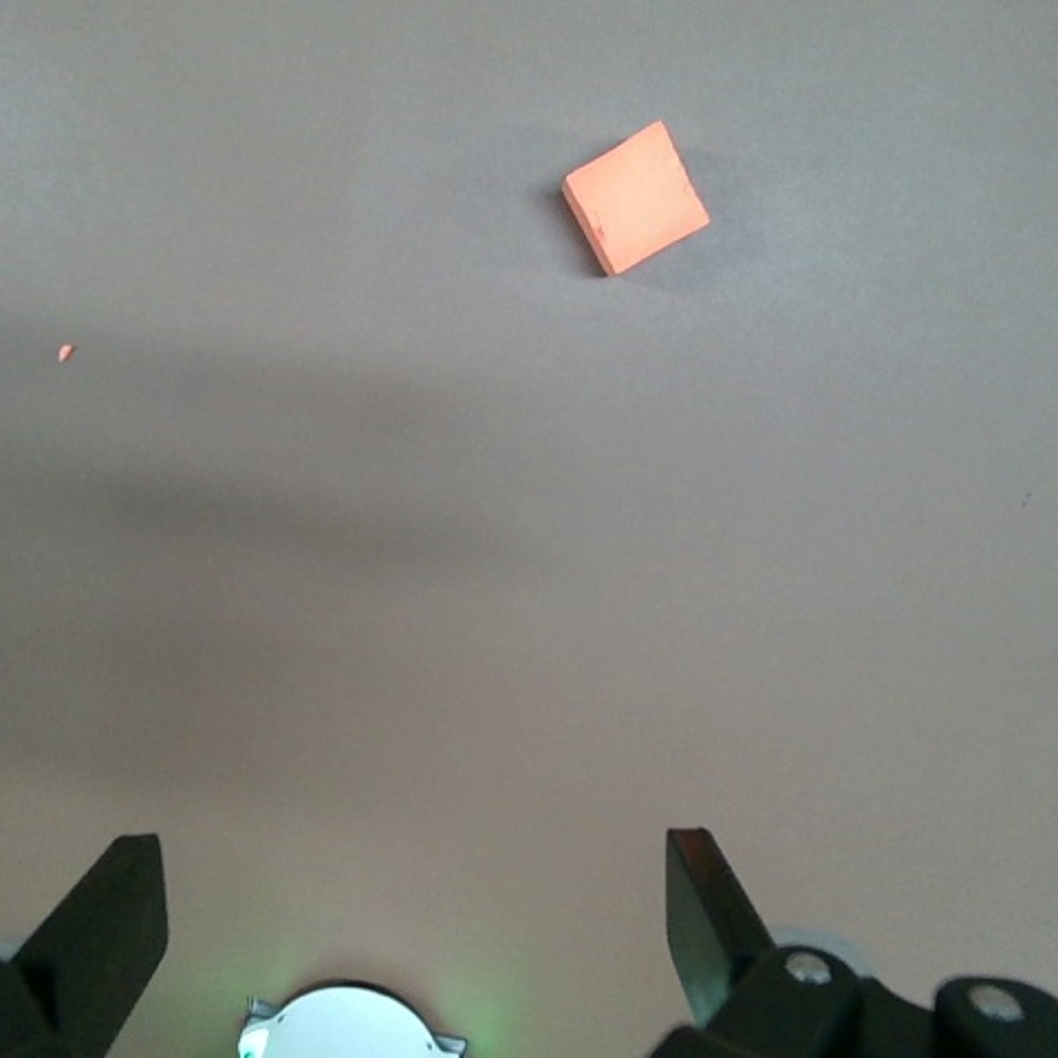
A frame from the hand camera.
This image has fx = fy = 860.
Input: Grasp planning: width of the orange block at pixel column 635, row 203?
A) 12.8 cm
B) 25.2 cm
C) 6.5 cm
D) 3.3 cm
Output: C)
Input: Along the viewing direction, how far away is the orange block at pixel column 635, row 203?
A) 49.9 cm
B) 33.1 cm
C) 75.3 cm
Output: A)
